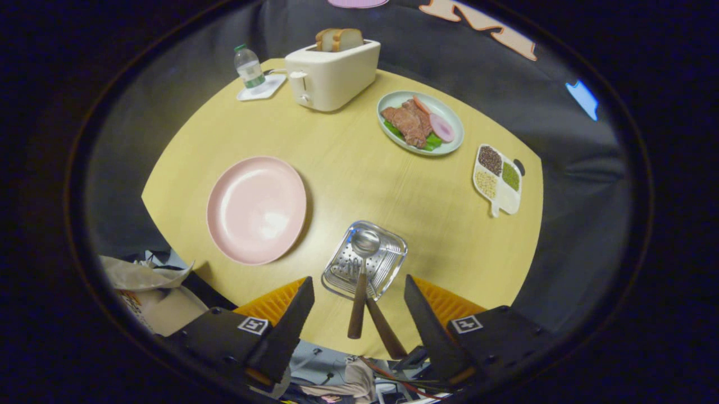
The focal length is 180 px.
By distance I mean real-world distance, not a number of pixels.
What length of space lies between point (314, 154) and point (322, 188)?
0.260ft

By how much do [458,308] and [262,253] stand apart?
29.3 centimetres

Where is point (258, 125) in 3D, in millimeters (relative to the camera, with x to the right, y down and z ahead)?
(-239, -218, 324)

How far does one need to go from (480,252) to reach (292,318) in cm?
34.0

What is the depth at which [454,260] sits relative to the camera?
0.955 ft

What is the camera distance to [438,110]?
13.61 inches

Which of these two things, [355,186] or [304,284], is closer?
[304,284]

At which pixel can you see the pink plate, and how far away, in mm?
(256,209), 286 mm

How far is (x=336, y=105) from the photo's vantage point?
311mm

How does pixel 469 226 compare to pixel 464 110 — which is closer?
pixel 469 226

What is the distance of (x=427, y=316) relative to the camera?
8.4 cm

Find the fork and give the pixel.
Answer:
(384, 329)

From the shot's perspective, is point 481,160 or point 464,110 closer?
point 481,160

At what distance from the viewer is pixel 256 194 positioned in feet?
0.950

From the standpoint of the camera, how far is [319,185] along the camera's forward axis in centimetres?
30.6

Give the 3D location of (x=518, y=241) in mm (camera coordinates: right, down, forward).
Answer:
(350, 84, 299)

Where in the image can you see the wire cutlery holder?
(393,264)

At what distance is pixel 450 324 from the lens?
6.6 cm

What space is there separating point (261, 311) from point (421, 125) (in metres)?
0.370

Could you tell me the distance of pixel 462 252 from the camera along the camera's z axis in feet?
0.965
